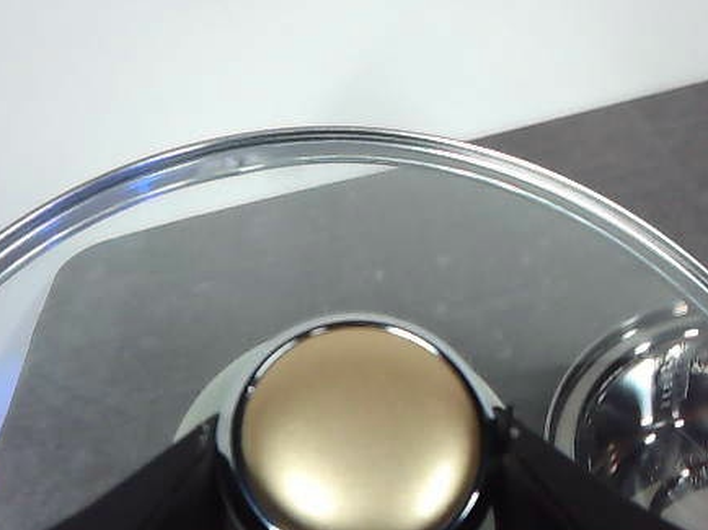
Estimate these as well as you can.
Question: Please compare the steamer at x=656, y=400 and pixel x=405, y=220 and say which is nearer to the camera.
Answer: the steamer at x=656, y=400

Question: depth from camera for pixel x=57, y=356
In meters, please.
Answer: 0.752 meters

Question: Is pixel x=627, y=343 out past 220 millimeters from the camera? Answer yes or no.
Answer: yes

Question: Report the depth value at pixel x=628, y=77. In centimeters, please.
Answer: 84.9 centimeters

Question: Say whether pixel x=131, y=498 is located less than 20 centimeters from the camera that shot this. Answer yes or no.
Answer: yes

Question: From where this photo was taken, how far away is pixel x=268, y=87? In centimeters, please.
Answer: 80.0 centimeters

